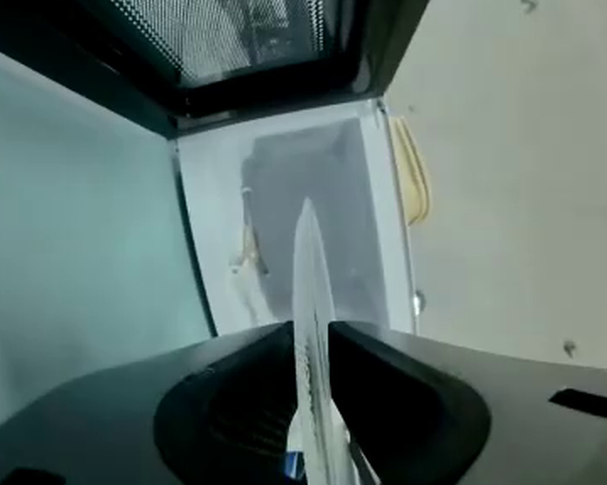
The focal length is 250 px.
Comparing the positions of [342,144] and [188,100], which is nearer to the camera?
[188,100]

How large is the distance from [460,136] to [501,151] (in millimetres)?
725

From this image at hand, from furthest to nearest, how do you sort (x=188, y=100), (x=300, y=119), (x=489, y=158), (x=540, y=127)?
(x=489, y=158) → (x=540, y=127) → (x=300, y=119) → (x=188, y=100)

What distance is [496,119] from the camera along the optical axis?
2.45 m

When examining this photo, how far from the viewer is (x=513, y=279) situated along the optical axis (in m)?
2.96

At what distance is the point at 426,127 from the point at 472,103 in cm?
112.7

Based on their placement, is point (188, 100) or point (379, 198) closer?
point (188, 100)

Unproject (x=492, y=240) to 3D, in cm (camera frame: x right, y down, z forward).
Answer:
(269.3, 6.3, 318.7)

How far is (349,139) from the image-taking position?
0.25 meters

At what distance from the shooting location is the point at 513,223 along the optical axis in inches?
108.98

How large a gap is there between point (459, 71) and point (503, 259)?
103.75 inches

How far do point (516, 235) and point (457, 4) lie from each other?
2.93 metres

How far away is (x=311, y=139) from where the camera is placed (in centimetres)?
25.2

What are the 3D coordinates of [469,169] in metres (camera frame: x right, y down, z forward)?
(2.455, -1.001, 3.268)

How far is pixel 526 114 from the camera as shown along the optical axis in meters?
2.03

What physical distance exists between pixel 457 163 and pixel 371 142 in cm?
409.1

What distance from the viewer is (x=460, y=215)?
12.208 ft

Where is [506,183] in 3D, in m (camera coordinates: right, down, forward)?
(2.610, -0.667, 2.706)

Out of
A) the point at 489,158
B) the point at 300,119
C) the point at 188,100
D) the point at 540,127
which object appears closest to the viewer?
the point at 188,100

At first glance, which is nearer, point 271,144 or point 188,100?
point 188,100

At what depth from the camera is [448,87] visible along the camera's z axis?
2.86m

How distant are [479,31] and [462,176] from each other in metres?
2.10

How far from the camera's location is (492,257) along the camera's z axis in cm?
326.3
